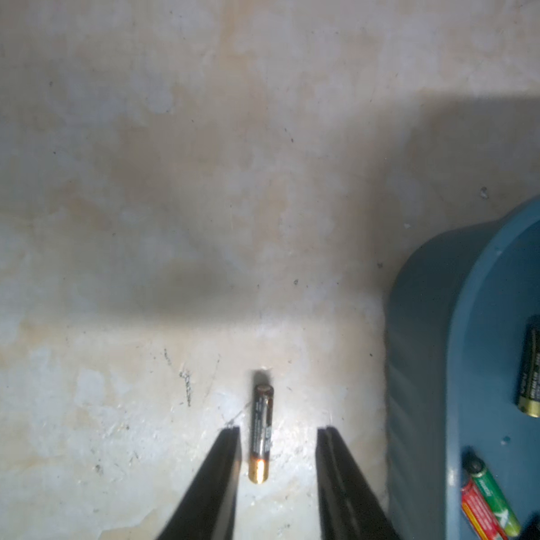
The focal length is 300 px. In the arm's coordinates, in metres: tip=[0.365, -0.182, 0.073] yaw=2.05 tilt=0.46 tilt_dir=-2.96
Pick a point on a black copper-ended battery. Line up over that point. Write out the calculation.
Black copper-ended battery: at (262, 409)
Where the gripper would land: (270, 375)
Offset right in the picture ≈ -0.004 m
Offset up in the picture ≈ -0.012 m
Picture right, in the arm's axes = (cos(yaw), sin(yaw)) = (cos(2.05), sin(2.05)) = (-0.461, 0.887)
Picture up, in the arm's axes = (-sin(yaw), cos(yaw)) = (-0.887, -0.461)
Move = offset right × picture right + offset up × picture up = -0.004 × (-0.461, 0.887) + (-0.012) × (-0.887, -0.461) = (0.012, 0.002) m
New position = tip + move = (0.365, -0.182) + (0.012, 0.002) = (0.377, -0.180) m
Length of the move = √(0.012² + 0.002²) = 0.012 m
Lined up before moving (within 0.02 m)? 0.012 < 0.02, so yes
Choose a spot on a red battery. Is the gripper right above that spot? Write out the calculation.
Red battery: at (475, 507)
Where the gripper would land: (270, 375)
Offset right in the picture ≈ 0.100 m
Offset up in the picture ≈ -0.061 m
Picture right, in the arm's axes = (cos(yaw), sin(yaw)) = (cos(2.05), sin(2.05)) = (-0.461, 0.887)
Picture up, in the arm's axes = (-sin(yaw), cos(yaw)) = (-0.887, -0.461)
Move = offset right × picture right + offset up × picture up = 0.100 × (-0.461, 0.887) + (-0.061) × (-0.887, -0.461) = (0.008, 0.117) m
New position = tip + move = (0.365, -0.182) + (0.008, 0.117) = (0.373, -0.065) m
Length of the move = √(0.008² + 0.117²) = 0.117 m
Lined up (within 0.02 m)? 0.117 ≥ 0.02, so no
